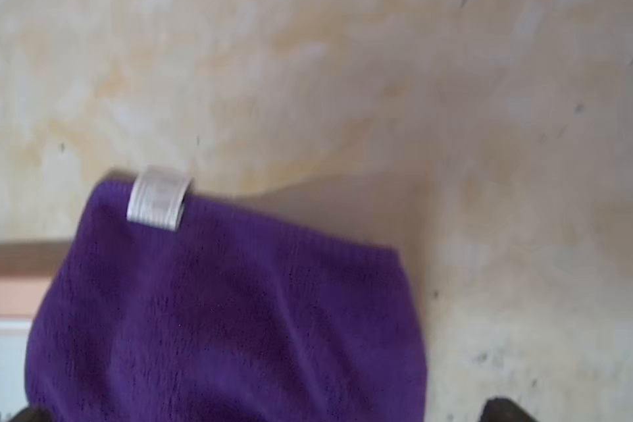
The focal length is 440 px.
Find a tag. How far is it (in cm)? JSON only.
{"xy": [158, 192], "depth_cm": 19.3}
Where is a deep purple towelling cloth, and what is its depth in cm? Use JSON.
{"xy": [224, 363], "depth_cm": 14.6}
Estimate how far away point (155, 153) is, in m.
0.201
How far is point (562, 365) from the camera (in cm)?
14.9
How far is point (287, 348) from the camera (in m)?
0.148
